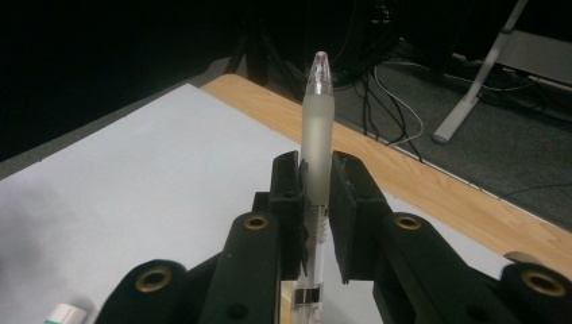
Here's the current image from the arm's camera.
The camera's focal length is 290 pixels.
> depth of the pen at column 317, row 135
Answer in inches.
Maybe 3.7 in.
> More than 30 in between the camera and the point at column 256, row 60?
Yes.
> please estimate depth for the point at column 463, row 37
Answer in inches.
Roughly 55.6 in from the viewpoint.
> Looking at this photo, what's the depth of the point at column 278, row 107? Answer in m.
0.510 m.
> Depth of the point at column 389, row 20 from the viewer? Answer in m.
It's about 1.630 m away.
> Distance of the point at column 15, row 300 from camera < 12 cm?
No.
